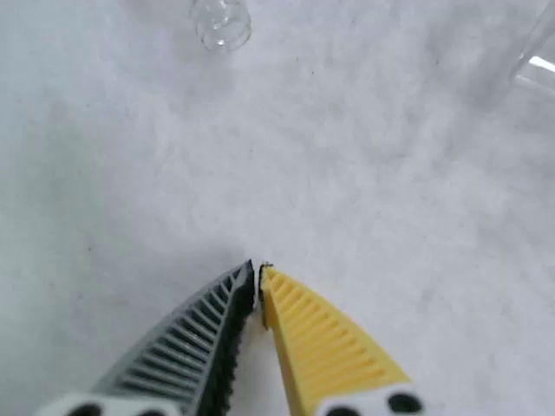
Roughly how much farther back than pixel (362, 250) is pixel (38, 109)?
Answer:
Depth difference is 1.1 in.
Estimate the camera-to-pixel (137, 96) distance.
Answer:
Somewhere near 6.3 in.
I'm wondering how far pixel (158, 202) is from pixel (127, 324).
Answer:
1.8 in or so.
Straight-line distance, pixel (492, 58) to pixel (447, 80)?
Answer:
Around 0.7 in.
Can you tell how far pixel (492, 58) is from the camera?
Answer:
5.5 in or so.
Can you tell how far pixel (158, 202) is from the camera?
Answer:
Close to 5.9 in.
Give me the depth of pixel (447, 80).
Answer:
Around 5.6 in.
